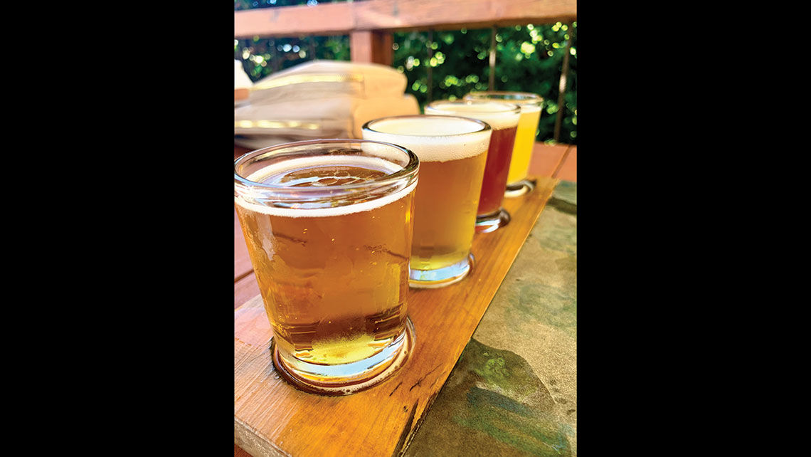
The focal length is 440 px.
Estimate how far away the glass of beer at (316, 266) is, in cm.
17.6
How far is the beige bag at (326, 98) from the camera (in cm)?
56.3
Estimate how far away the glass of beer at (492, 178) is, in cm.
33.5
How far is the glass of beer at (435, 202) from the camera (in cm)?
25.1
